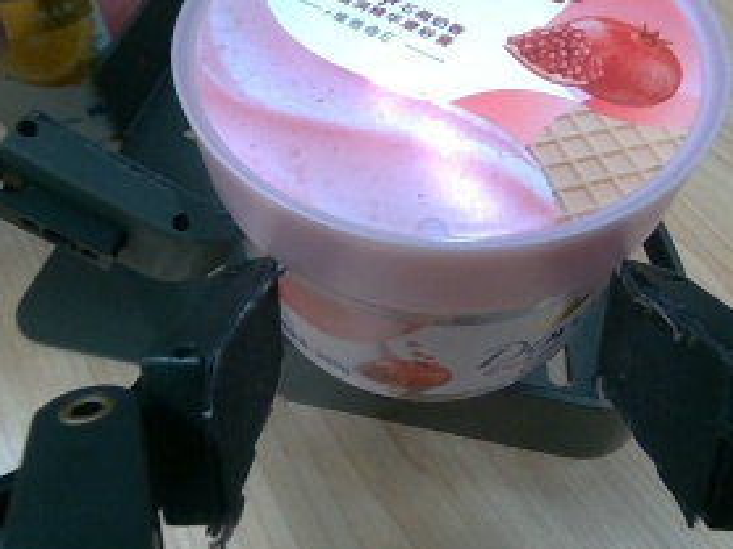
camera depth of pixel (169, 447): 6 cm
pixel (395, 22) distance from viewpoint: 9 cm
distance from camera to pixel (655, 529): 17 cm
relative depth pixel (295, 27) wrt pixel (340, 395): -9 cm
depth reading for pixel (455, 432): 18 cm
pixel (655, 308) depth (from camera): 8 cm
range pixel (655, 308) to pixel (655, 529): 13 cm
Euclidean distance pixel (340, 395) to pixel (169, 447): 12 cm
